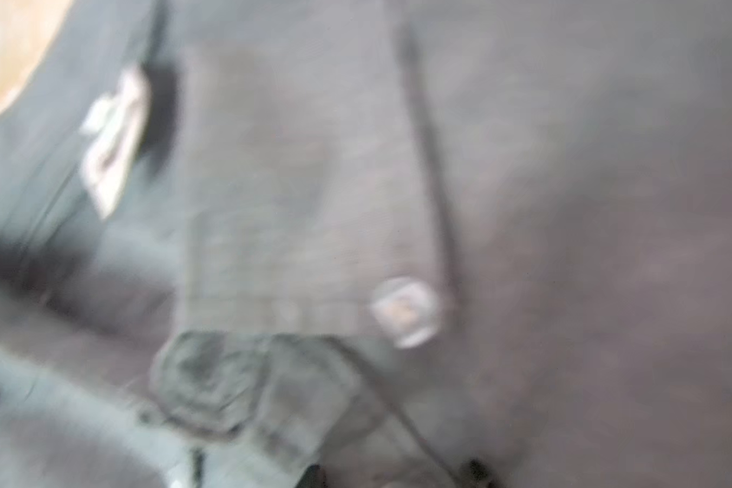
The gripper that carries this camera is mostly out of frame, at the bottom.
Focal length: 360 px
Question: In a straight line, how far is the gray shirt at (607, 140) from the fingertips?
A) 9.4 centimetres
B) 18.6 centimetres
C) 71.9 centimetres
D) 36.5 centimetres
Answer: A

